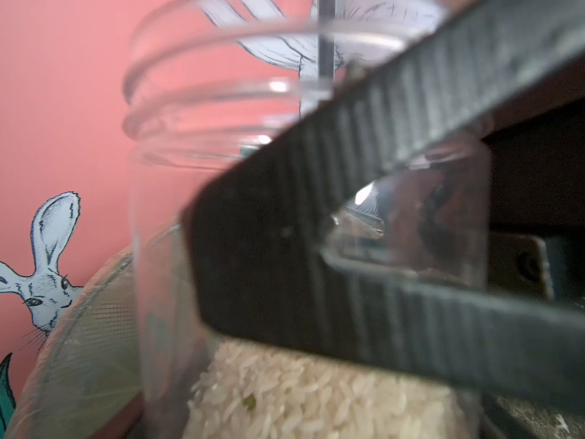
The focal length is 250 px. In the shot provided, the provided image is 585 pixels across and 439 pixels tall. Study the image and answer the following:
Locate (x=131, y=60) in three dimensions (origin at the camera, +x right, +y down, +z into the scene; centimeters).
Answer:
(-23.3, -21.7, 36.8)

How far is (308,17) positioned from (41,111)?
0.536 metres

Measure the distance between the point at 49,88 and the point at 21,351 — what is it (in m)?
0.333

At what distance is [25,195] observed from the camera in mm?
326

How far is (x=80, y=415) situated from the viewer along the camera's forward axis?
0.166 metres

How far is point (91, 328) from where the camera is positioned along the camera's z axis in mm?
199

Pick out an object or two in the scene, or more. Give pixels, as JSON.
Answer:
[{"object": "moldy rice", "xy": [306, 399]}]

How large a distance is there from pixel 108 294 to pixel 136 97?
29.1 centimetres

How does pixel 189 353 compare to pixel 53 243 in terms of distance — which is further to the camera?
pixel 53 243

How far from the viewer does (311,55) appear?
1.933 feet

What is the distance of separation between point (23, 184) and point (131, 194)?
0.116 m

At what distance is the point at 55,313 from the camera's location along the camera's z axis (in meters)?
0.385

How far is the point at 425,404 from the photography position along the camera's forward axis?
0.213 feet

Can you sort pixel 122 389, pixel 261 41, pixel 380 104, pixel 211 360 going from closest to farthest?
pixel 380 104 → pixel 211 360 → pixel 122 389 → pixel 261 41

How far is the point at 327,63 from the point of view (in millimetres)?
588

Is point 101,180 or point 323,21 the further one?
point 323,21

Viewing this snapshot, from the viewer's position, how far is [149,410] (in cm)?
6.8

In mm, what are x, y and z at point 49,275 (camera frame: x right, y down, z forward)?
(-336, 73, 367)
